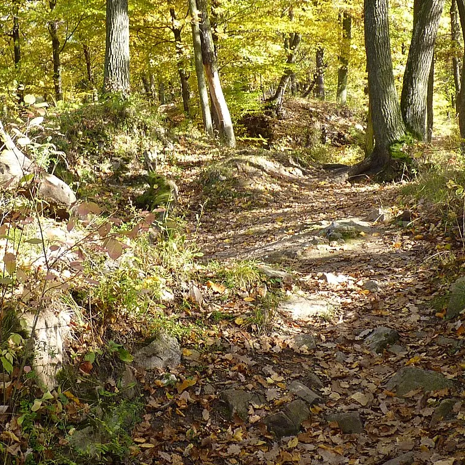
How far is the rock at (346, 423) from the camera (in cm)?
477.7
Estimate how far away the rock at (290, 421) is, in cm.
480.5
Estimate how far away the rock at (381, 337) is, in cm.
556.2
